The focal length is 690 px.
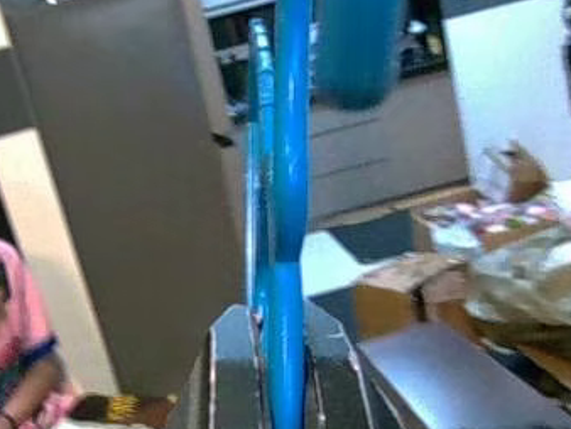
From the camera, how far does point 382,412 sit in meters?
0.08

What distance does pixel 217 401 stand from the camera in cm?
7.9

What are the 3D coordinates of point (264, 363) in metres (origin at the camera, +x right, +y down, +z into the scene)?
(-0.003, 0.018, 0.085)

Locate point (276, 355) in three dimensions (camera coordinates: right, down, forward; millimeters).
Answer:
(-1, 17, 82)

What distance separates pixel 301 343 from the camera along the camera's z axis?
0.274 feet

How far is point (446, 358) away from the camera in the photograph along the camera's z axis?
2.384 ft

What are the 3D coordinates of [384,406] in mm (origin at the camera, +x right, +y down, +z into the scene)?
(11, 22, 80)

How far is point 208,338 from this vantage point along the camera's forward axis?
0.298ft

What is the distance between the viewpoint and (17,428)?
1.12m

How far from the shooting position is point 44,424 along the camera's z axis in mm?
1158

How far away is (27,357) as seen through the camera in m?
1.21

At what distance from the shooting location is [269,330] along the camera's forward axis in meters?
0.08
